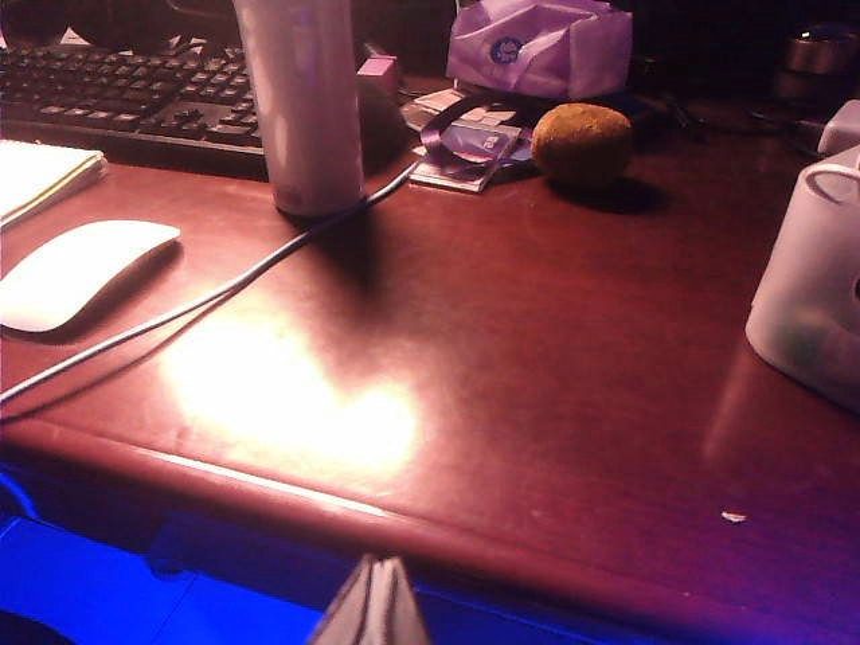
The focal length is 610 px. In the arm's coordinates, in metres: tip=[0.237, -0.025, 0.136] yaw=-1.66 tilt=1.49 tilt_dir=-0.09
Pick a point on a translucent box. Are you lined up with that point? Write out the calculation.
Translucent box: at (810, 303)
Going straight down, the gripper lands: below the picture
Offset right in the picture: about 0.162 m
Offset up in the picture: about 0.164 m
Picture right, in the arm's axes = (cos(yaw), sin(yaw)) = (cos(-1.66), sin(-1.66)) = (-0.089, -0.996)
Picture up, in the arm's axes = (-sin(yaw), cos(yaw)) = (0.996, -0.089)
Move = offset right * picture right + offset up * picture up = 0.162 * (-0.089, -0.996) + 0.164 * (0.996, -0.089) = (0.149, -0.176) m
New position = tip + move = (0.237, -0.025) + (0.149, -0.176) = (0.386, -0.201) m
Distance to move = sqrt(0.149^2 + (-0.176)^2) = 0.231 m
Lined up (within 0.02 m)? 0.231 >= 0.02, so no
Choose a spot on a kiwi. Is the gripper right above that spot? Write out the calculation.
Kiwi: at (581, 143)
Going straight down, the gripper lands: below the picture
Offset right in the picture: about 0.100 m
Offset up in the picture: about 0.359 m
Picture right, in the arm's axes = (cos(yaw), sin(yaw)) = (cos(-1.66), sin(-1.66)) = (-0.089, -0.996)
Picture up, in the arm's axes = (-sin(yaw), cos(yaw)) = (0.996, -0.089)
Move = offset right * picture right + offset up * picture up = 0.100 * (-0.089, -0.996) + 0.359 * (0.996, -0.089) = (0.349, -0.132) m
New position = tip + move = (0.237, -0.025) + (0.349, -0.132) = (0.586, -0.157) m
Distance to move = sqrt(0.349^2 + (-0.132)^2) = 0.373 m
Lined up (within 0.02 m)? 0.373 >= 0.02, so no
